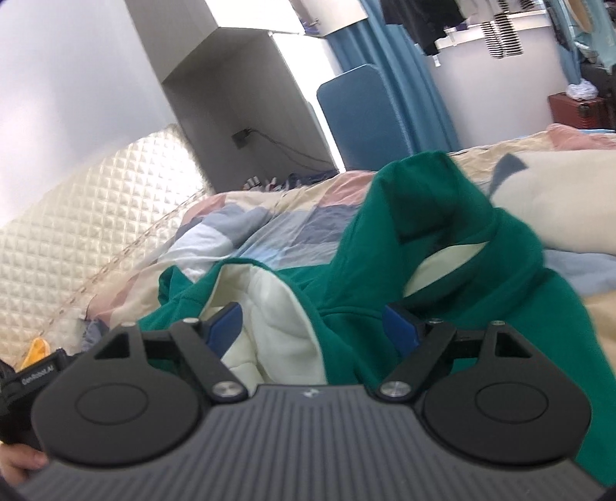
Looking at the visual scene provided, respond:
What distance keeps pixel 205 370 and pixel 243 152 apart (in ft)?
5.03

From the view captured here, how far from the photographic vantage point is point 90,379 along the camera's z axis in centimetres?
4.8

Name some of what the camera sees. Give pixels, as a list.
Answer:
- quilted headboard (58,247)

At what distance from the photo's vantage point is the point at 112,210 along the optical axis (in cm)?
83.2

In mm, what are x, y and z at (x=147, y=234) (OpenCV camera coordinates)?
(-613, -30, 929)

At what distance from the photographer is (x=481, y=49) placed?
153.2 cm

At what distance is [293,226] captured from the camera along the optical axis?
0.70 m

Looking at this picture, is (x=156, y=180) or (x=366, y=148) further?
(x=366, y=148)

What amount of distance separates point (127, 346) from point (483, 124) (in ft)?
8.16

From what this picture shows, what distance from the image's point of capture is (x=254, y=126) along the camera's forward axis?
1474 mm

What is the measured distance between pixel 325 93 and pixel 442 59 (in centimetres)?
127.1

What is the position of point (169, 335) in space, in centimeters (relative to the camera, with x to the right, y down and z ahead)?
(-4.6, 3.0, 8.1)

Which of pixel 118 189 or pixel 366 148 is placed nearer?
pixel 118 189

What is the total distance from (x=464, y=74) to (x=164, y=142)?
2.11m

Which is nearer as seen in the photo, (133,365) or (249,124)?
(133,365)

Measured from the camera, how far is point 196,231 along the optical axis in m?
0.70

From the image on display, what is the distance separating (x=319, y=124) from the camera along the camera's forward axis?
135.4 cm

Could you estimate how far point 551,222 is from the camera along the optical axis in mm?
253
